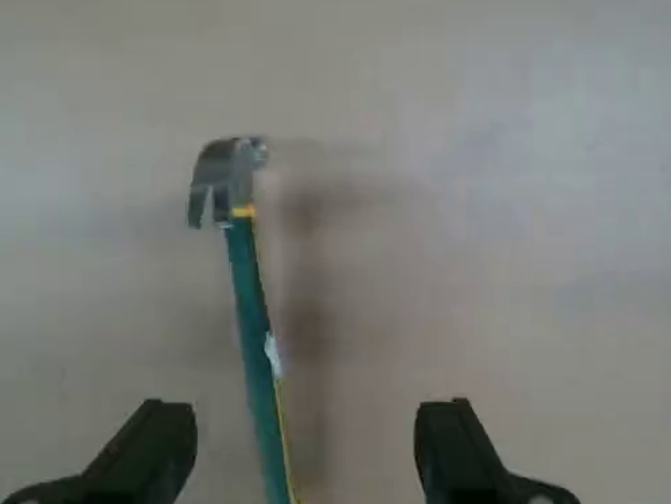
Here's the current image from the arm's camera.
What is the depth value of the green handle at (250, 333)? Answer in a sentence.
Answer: It's roughly 12.7 in from the lens.
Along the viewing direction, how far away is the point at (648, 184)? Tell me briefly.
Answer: 13.1 in, roughly.
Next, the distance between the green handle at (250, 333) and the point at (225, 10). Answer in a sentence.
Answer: My estimate is 8.4 in.
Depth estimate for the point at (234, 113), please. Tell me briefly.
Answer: 13.9 in or so.
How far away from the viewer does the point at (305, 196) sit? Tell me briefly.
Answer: Maybe 14.0 in.
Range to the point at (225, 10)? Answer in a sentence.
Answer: It's 13.5 in away.
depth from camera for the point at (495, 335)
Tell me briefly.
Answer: Somewhere near 14.0 in.
